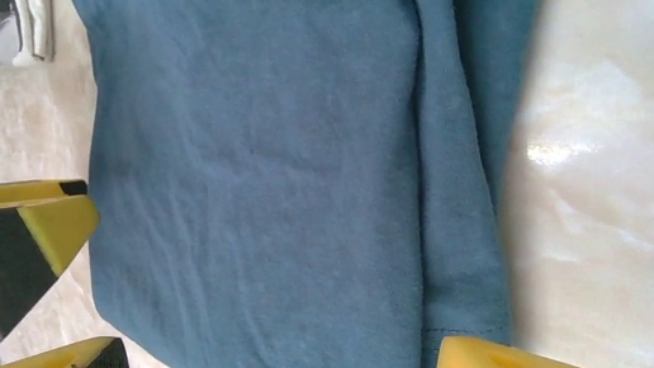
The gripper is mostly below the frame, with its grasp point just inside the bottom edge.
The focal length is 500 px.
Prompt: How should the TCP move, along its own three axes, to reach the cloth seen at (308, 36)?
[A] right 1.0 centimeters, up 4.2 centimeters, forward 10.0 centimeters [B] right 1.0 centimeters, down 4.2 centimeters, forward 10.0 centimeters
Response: [A] right 1.0 centimeters, up 4.2 centimeters, forward 10.0 centimeters

